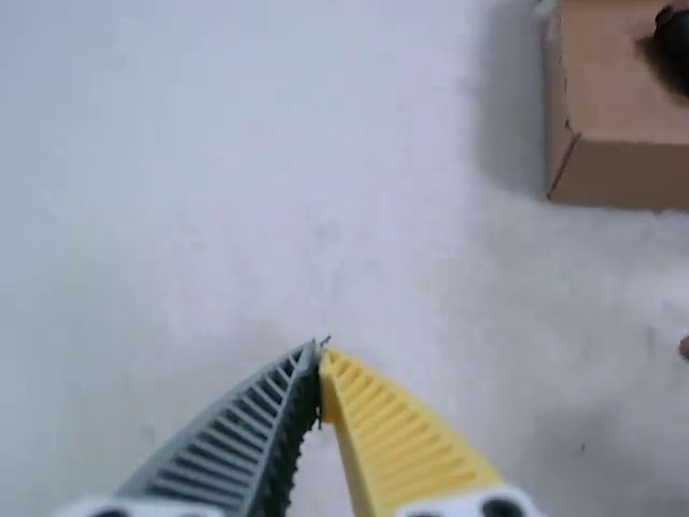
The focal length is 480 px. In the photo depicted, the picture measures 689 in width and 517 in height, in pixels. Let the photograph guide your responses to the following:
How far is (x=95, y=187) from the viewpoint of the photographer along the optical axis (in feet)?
0.753

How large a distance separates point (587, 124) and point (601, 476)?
152mm

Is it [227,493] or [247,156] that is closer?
[227,493]

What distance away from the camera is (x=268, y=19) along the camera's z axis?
0.938 feet

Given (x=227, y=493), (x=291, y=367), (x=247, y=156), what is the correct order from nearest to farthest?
(x=227, y=493), (x=291, y=367), (x=247, y=156)

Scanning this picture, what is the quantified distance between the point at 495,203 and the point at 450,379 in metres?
0.080

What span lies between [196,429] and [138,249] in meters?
0.136

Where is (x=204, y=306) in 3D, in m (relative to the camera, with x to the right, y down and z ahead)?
(-0.056, 0.019, 0.193)

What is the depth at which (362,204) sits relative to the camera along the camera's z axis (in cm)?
21.2

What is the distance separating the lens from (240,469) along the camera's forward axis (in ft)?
0.284

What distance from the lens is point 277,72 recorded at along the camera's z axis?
26.1 centimetres

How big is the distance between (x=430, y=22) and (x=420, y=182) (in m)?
0.117

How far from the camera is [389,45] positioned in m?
0.266

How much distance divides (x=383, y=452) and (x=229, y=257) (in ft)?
0.427

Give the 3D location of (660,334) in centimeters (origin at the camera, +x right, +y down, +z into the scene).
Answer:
(11.1, 2.7, 17.2)

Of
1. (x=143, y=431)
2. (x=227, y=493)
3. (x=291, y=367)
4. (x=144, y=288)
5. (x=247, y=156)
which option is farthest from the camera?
(x=247, y=156)

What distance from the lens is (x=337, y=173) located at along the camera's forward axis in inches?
8.73

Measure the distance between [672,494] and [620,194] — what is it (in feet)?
0.349

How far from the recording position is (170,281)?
0.200m

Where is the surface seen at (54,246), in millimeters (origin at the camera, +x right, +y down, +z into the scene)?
(-128, -6, 215)

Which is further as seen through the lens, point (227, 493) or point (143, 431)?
point (143, 431)

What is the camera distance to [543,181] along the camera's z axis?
21.0cm
